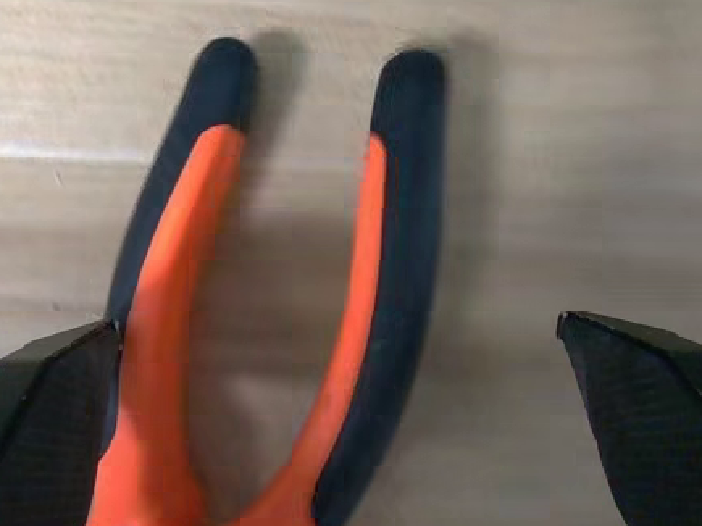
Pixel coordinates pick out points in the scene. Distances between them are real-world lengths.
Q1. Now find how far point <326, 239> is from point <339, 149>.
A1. 1.9 centimeters

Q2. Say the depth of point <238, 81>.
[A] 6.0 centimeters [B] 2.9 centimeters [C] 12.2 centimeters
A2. [C] 12.2 centimeters

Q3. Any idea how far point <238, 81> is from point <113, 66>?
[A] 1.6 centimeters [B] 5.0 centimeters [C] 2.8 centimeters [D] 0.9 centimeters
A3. [C] 2.8 centimeters

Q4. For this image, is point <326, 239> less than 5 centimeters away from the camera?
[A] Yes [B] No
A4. [B] No

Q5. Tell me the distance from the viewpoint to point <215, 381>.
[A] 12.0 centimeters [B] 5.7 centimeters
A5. [A] 12.0 centimeters

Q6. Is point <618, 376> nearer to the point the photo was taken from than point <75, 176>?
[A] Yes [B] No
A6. [A] Yes

